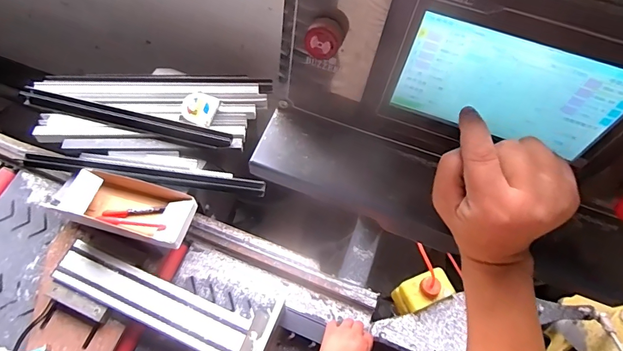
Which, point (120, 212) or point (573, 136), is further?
point (120, 212)

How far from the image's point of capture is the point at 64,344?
2.262 ft

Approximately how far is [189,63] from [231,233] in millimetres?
577

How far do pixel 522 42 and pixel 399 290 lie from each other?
24.99 inches

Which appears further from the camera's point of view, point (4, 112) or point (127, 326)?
point (4, 112)

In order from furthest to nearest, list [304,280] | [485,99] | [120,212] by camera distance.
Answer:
1. [304,280]
2. [120,212]
3. [485,99]

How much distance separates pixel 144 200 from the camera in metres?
0.737

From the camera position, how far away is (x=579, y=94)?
281 millimetres

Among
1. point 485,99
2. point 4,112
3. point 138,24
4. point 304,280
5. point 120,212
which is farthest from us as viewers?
point 4,112

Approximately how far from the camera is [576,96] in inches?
11.12

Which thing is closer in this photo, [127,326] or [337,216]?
[127,326]

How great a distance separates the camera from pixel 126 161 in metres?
0.777

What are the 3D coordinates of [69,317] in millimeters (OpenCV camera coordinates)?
(-457, 268, 719)

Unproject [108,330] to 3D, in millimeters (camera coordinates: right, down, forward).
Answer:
(-373, 284, 700)

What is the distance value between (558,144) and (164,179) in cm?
67.8

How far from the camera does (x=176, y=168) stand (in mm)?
768

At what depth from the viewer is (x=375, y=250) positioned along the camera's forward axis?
0.830m

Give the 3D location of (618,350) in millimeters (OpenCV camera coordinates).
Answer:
(368, 210, 476)

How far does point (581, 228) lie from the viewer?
0.370 meters

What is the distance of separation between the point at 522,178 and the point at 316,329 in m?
0.590

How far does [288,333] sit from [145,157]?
0.448m

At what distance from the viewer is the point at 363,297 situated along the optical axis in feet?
2.529

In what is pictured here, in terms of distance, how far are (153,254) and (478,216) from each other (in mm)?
660
